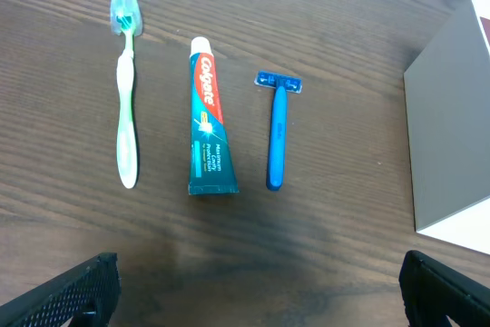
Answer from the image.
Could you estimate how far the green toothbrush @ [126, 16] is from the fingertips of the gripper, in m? 0.255 m
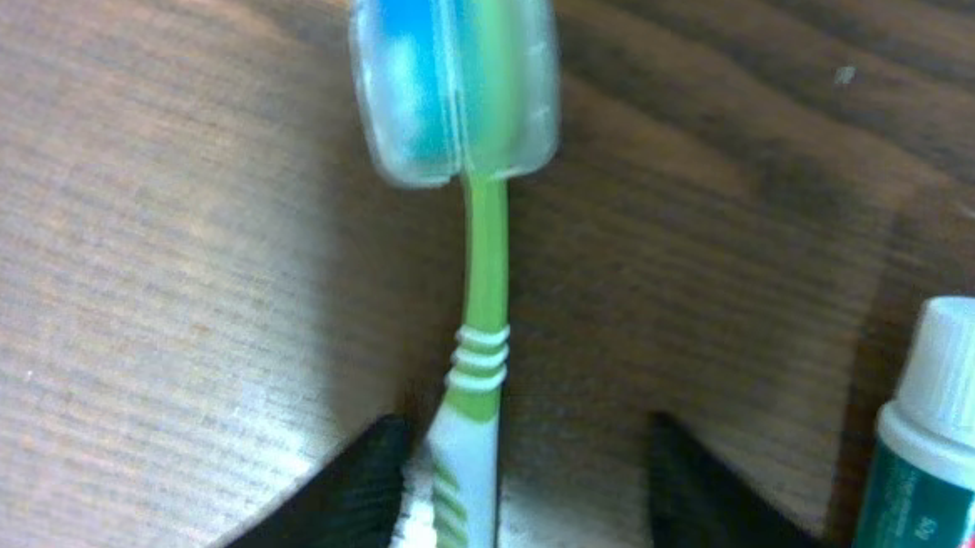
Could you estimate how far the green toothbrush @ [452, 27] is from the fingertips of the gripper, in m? 0.068 m
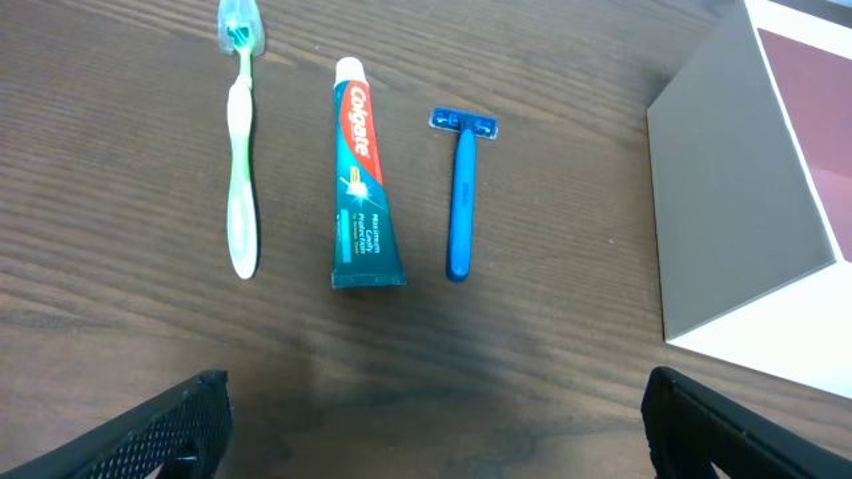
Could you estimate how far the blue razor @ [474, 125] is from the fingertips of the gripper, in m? 0.204 m
